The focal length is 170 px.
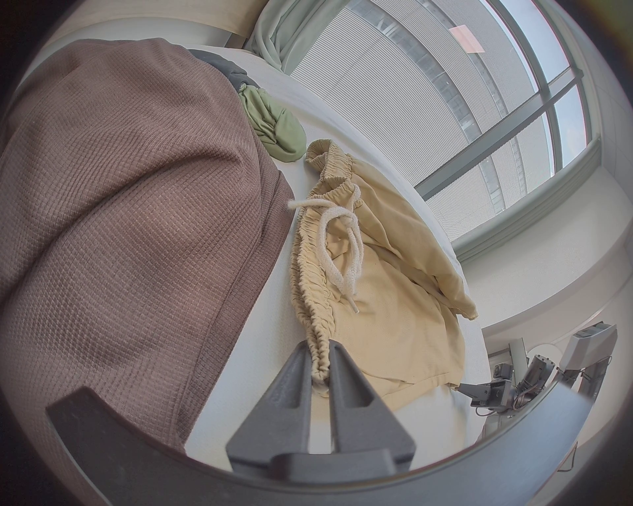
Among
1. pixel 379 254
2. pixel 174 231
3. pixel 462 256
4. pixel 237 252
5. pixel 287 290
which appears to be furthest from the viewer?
pixel 462 256

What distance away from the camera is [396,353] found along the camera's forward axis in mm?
138

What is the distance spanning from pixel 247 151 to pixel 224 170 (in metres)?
0.03

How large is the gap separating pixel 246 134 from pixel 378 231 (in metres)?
0.15

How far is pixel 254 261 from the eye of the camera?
108mm

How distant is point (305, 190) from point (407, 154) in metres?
1.31

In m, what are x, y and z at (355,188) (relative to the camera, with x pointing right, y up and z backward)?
(0.031, 0.052, -0.130)

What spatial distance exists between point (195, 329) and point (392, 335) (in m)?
0.16

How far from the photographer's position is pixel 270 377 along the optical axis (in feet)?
0.28

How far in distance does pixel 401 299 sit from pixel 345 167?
15.5 centimetres

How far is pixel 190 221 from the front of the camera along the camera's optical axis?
74 mm

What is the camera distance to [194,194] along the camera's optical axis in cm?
7.6

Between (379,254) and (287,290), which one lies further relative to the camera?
(379,254)

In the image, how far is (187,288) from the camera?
69 millimetres

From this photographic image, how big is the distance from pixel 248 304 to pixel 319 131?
0.39 metres

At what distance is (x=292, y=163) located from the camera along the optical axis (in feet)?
0.67

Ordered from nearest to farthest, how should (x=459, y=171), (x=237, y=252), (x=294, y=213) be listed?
(x=237, y=252) → (x=294, y=213) → (x=459, y=171)

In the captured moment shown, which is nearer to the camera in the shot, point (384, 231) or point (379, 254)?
point (384, 231)

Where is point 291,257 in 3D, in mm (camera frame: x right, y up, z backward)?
(-18, -3, -126)

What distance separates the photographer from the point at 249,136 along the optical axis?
5.06 inches

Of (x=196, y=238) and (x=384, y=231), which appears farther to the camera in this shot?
(x=384, y=231)

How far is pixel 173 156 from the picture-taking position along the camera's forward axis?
0.06 m

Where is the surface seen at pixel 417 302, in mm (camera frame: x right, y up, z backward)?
(123, -59, -185)
